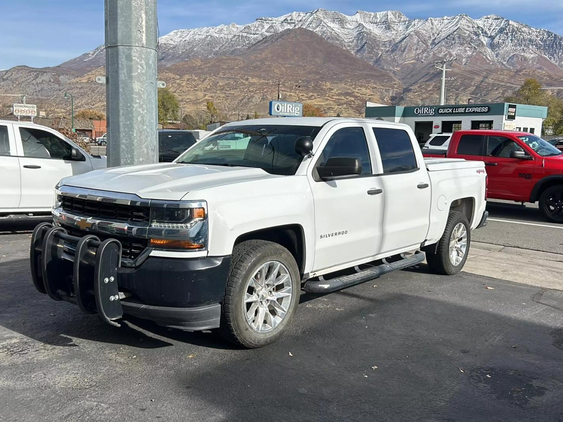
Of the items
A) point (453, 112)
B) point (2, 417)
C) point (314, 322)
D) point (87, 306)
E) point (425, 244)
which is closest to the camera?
point (2, 417)

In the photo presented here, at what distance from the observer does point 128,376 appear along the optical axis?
156 inches

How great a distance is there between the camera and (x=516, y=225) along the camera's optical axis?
11.6 metres

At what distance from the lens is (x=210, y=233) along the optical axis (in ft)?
13.1

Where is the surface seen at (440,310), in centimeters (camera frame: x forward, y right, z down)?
(575, 159, 99)

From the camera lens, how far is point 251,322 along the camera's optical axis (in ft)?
14.5

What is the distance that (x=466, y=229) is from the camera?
7396mm

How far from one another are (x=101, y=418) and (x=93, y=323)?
1761 millimetres

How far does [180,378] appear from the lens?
3962 mm

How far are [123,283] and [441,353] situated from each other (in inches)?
100

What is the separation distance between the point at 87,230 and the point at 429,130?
56.0m

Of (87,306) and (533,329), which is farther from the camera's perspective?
(533,329)

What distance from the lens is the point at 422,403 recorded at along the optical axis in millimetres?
3741

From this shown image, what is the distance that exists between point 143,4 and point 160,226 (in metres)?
5.49

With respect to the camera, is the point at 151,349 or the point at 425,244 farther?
the point at 425,244

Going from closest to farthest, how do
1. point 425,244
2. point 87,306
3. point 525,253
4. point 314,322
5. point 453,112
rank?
point 87,306 → point 314,322 → point 425,244 → point 525,253 → point 453,112

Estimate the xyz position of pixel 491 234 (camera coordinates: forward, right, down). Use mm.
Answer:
(10575, 3833, 426)

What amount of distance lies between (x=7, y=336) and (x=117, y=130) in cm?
429

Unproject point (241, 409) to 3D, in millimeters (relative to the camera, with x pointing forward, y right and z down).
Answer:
(3552, -249, 1240)

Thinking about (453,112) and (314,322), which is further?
(453,112)

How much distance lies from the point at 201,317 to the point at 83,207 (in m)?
1.37

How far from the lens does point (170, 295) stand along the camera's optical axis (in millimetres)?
3927

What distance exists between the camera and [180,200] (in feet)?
12.9
